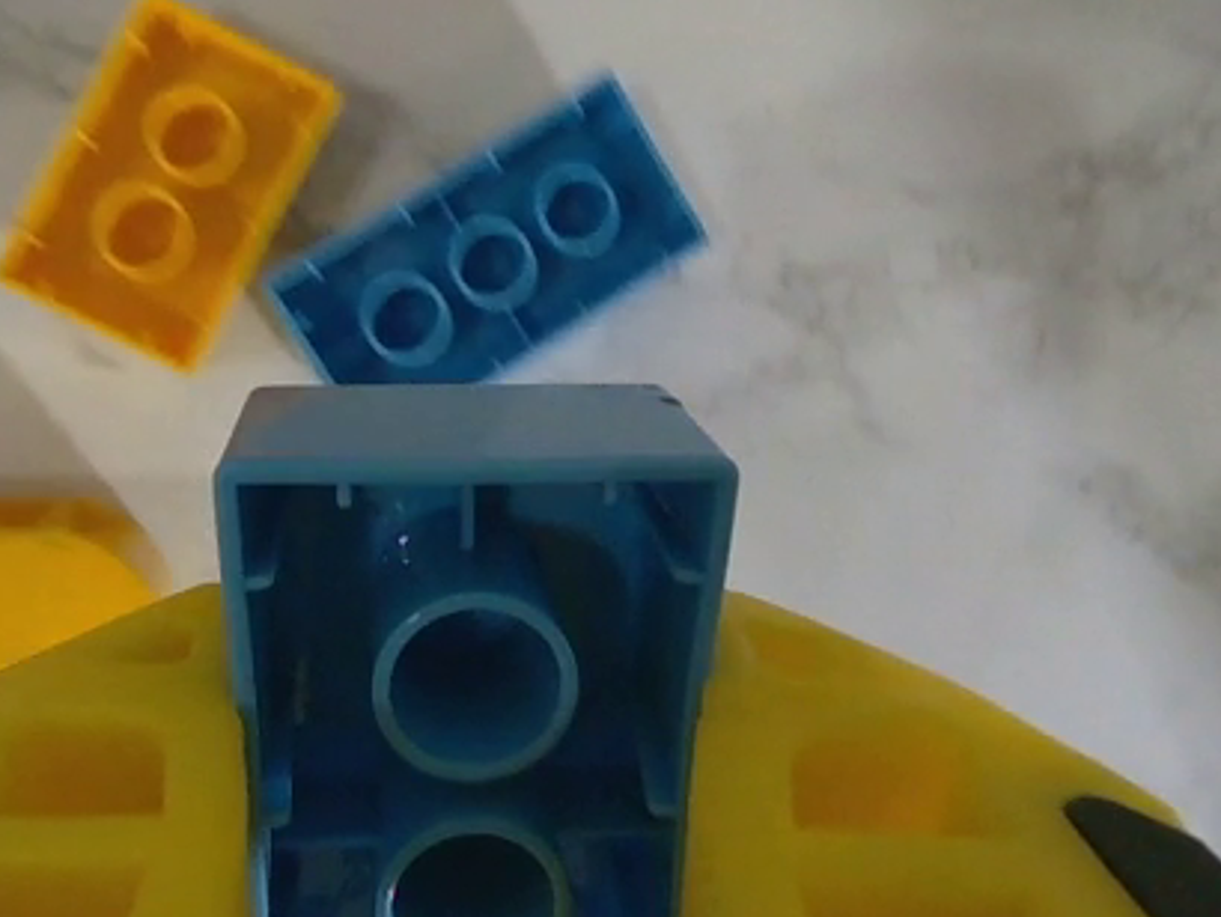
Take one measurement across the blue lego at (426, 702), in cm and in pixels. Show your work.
True size ≈ 2.9 cm
Endpoints: (236, 702), (698, 702)
Size in the image = 698 - 236 = 462 px
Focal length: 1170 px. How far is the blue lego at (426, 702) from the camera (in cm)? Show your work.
Distance = focal length * true size / size in the image = 1170 * 2.9 / 462 = 7.3 cm
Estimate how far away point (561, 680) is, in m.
0.073
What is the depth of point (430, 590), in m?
0.072
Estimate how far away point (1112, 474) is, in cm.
22.8
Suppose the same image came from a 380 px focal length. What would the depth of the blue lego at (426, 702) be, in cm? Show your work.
Distance = focal length * true size / size in the image = 380 * 2.9 / 462 = 2.4 cm
